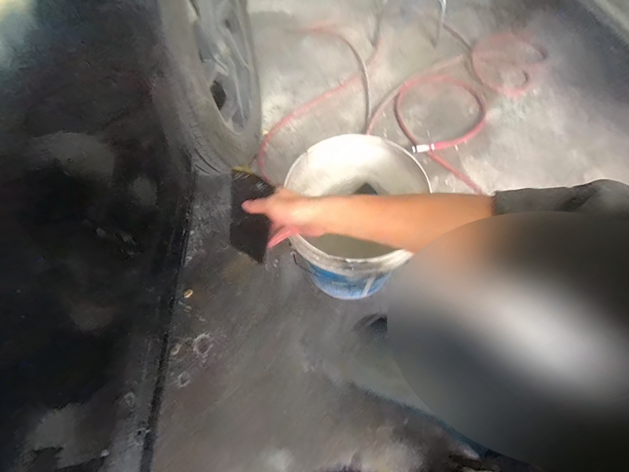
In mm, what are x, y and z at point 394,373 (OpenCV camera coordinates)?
(120, 206, 444)

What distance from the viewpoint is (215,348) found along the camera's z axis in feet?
2.717

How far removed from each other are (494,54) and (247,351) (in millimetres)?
1460

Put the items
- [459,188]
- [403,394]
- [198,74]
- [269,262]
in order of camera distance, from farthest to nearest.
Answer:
[459,188] > [269,262] > [198,74] > [403,394]

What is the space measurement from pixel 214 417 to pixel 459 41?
1639 mm

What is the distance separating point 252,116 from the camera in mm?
1054

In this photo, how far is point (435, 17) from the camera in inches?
48.01

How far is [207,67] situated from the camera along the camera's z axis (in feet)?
2.414

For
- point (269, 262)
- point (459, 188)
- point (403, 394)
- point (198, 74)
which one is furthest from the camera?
point (459, 188)

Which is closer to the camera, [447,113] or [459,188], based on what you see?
[459,188]

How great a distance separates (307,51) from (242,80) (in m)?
0.481

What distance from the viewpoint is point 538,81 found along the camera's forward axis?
1124mm

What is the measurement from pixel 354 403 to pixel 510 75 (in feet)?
4.384

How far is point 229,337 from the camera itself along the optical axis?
33.12 inches

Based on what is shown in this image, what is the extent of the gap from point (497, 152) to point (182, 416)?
126.6cm

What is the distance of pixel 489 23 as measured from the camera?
1.325 meters

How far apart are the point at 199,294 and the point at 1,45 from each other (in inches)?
29.51

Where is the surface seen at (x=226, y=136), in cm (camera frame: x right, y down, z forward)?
(-23.2, -26.0, 77.7)

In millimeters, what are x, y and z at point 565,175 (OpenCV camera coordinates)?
(869, -212, 1027)

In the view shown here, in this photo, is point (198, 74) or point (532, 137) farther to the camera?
point (532, 137)

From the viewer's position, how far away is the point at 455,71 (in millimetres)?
1279

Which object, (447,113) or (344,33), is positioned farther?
(344,33)

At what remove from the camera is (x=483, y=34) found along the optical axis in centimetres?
135.3
